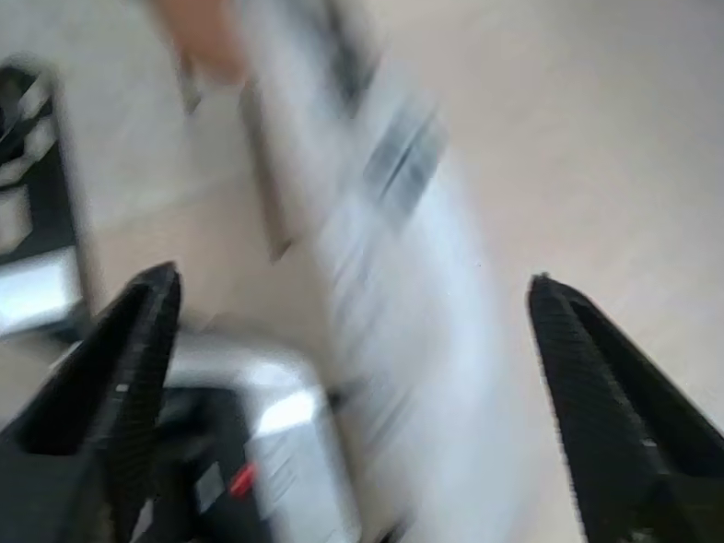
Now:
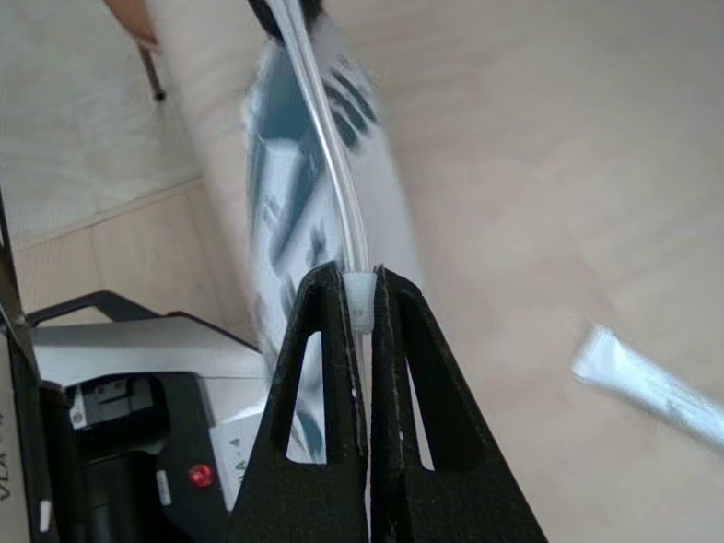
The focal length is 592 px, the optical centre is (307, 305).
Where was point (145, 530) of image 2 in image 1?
[183, 530]
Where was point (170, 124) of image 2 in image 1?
[202, 133]
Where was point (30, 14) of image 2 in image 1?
[65, 17]
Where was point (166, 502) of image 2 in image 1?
[205, 505]
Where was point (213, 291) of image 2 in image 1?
[242, 300]
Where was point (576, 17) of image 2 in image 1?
[642, 135]
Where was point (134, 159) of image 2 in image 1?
[166, 166]
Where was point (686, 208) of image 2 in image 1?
out of view
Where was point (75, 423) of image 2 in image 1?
hidden
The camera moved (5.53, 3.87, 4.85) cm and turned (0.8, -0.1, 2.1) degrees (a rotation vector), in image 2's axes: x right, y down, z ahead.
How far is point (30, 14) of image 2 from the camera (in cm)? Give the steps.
Same point in image 1: (65, 17)
Lens distortion: small
With the camera's turn undone = (65, 17) rotated by (-0.8, 0.1, -2.1) degrees = (58, 36)
Disparity in x = 58 - 30 = 28 px
Pixels from centre = 58 - 307 = -249 px
Depth = (focal length · move right - pixels from centre · move ahead) / disparity = (592 · 5.53 - (-249) · 4.85) / 28 = (3273.76 - (-1207.65)) / 28 = 4481.41 / 28 = 160.1 cm
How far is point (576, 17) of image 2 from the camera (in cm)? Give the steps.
Same point in image 1: (642, 135)
Lens distortion: small
With the camera's turn undone = (642, 135) rotated by (-0.8, 0.1, -2.1) degrees = (636, 132)
Disparity in y = 132 - 17 = 115 px
Pixels from centre = 132 - 305 = -173 px
Depth = (focal length · move down - pixels from centre · move ahead) / disparity = (592 · 3.87 - (-173) · 4.85) / 115 = (2291.04 - (-839.05)) / 115 = 3130.09 / 115 = 27.2 cm
